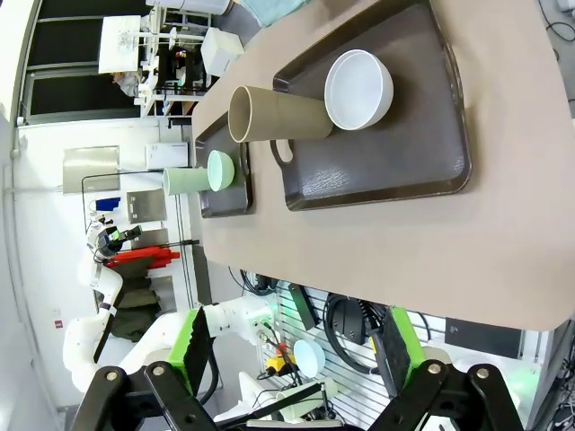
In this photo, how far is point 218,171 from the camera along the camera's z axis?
2.920 ft

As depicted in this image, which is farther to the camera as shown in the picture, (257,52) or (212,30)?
(212,30)

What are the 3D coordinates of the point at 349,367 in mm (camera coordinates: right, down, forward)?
(160, 381, 799)

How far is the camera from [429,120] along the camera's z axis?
0.383 metres

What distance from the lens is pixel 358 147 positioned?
496 mm

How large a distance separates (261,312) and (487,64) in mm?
978

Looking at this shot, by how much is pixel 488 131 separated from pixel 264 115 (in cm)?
30.5

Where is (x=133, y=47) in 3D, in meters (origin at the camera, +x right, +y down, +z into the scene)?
(-1.504, -1.712, 2.601)

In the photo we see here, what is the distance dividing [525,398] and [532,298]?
10.25 inches

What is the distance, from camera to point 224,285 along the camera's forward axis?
376.0cm

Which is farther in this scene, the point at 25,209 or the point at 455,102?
the point at 25,209

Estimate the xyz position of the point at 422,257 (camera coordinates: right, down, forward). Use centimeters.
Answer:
(18.4, 4.6, 42.2)

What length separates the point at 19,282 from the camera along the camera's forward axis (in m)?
3.251

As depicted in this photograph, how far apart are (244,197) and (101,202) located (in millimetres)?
3841

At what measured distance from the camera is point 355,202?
19.15 inches

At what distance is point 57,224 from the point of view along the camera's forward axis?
3580mm

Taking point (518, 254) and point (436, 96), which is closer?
point (518, 254)

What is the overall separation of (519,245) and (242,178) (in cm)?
68.8

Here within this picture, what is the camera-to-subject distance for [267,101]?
0.458 metres

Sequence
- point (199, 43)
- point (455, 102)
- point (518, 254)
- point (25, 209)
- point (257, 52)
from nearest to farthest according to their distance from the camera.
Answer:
point (518, 254), point (455, 102), point (257, 52), point (199, 43), point (25, 209)

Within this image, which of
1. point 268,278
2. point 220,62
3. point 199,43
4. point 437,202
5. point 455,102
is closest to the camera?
point 455,102

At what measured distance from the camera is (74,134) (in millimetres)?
3618

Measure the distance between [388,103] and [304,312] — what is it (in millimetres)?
681
